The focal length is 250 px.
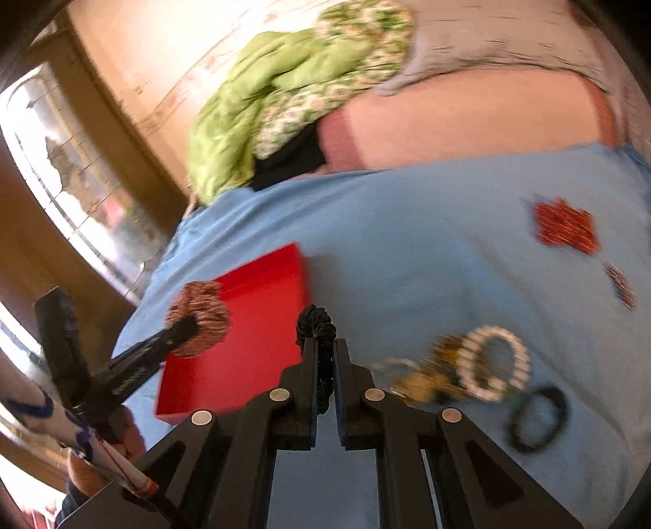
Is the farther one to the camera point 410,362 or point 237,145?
point 237,145

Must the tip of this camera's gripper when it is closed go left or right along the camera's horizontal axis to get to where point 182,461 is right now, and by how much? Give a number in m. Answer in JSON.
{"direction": "left", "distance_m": 0.037}

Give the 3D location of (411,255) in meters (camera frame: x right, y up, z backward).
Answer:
(0.114, 0.032, -0.299)

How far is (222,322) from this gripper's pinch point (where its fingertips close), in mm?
121

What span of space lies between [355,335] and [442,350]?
9.6 cm

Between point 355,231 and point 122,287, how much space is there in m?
1.011

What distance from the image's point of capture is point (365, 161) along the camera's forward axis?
20.37 inches

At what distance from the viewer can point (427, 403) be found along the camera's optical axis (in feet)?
0.584

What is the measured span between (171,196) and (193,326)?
1.129 m

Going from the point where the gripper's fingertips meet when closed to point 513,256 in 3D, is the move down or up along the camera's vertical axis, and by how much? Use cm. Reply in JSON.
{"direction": "up", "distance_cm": 6.4}

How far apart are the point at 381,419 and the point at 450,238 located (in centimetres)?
28.0

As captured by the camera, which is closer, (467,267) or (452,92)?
(467,267)

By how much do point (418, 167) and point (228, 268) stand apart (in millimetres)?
437

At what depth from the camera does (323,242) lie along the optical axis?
0.398 m

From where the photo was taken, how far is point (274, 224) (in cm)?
50.1

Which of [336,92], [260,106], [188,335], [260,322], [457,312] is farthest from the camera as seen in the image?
[260,106]

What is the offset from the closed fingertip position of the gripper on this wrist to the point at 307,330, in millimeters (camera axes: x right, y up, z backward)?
(-9, 8, -13)

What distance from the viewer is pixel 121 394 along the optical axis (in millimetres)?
115

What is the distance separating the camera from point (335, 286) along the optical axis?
0.322 m

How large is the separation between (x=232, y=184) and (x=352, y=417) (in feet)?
2.354

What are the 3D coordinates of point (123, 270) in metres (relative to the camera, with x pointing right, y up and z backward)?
(-0.850, 0.044, -0.833)

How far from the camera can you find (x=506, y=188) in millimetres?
293

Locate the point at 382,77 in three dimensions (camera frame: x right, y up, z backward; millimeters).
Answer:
(132, 433, -391)

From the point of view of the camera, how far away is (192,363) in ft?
1.078

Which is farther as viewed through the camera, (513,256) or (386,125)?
(386,125)

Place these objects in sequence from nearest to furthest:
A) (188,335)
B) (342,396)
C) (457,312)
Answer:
1. (342,396)
2. (188,335)
3. (457,312)

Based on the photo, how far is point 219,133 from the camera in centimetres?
58.1
